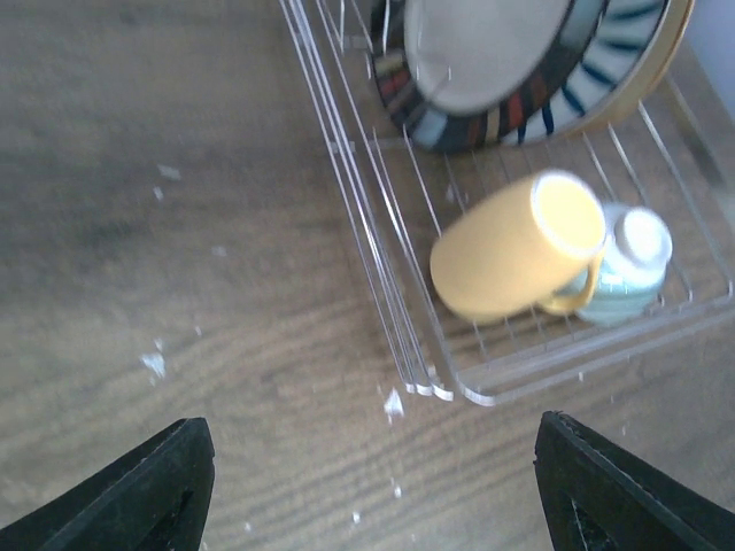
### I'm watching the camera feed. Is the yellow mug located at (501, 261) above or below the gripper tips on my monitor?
above

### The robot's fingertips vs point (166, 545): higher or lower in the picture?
higher

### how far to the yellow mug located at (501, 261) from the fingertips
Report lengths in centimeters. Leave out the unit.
20

